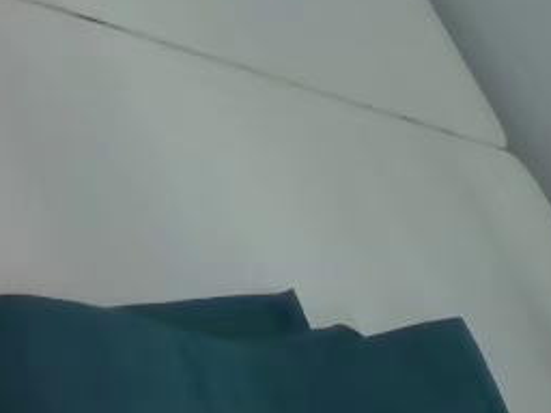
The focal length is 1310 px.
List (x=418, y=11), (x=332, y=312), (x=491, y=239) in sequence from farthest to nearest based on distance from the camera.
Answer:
(x=418, y=11), (x=491, y=239), (x=332, y=312)

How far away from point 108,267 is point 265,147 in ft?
0.57

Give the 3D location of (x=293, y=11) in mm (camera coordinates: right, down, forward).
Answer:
(11, -115, 765)

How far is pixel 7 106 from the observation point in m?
0.48

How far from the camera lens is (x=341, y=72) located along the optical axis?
0.77 metres

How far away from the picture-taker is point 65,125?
0.50 metres

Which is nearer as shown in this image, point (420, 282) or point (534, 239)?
point (420, 282)

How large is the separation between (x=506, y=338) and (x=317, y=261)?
0.560 ft

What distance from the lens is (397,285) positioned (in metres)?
0.65

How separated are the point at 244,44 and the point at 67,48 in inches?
6.29

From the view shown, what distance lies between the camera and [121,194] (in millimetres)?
505

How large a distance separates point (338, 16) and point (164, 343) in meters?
0.46

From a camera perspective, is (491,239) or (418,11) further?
(418,11)

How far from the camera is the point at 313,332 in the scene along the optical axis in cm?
51.1

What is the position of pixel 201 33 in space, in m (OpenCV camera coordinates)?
(-0.037, -0.086, 0.647)

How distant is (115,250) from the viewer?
48.1cm

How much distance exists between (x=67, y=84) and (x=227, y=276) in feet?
0.33

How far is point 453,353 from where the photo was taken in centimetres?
55.8

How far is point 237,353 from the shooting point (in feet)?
1.48

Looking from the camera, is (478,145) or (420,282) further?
(478,145)

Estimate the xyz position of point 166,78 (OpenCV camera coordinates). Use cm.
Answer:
(-4.9, -5.8, 59.0)

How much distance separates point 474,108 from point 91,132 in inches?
18.71

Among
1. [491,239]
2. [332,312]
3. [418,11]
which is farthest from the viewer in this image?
[418,11]
